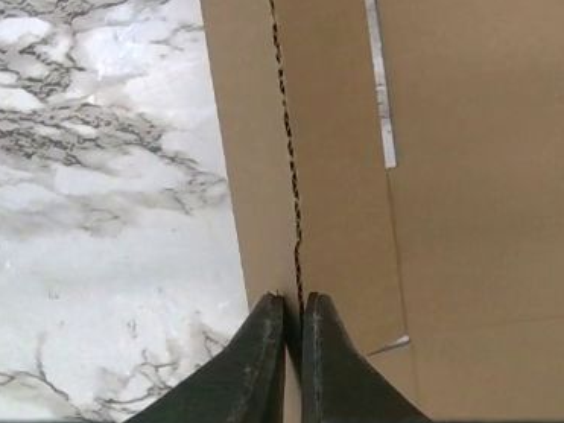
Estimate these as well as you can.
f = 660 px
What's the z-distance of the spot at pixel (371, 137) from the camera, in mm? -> around 215 mm
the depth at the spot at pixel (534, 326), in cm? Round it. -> around 22 cm
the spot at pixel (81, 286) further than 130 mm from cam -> yes
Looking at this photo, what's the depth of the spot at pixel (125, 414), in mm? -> around 254 mm
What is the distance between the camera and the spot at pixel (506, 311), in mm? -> around 224 mm
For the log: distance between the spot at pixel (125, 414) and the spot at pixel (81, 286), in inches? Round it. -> around 2 in
